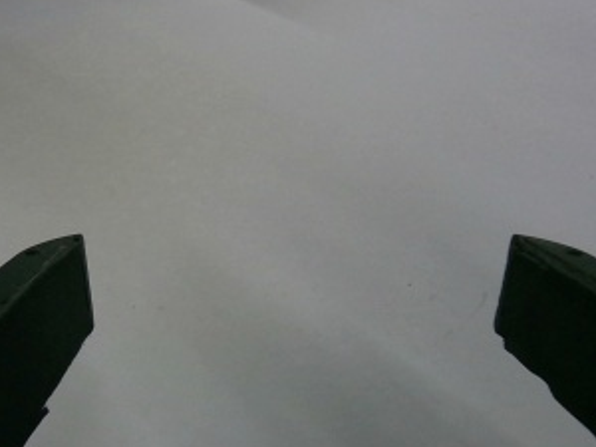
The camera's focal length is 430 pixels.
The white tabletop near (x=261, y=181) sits 17.3 cm from the camera.
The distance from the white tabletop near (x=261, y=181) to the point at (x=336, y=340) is 7.0 cm.
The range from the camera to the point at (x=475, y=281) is 15.3 cm.
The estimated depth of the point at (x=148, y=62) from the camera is 21.7 cm.
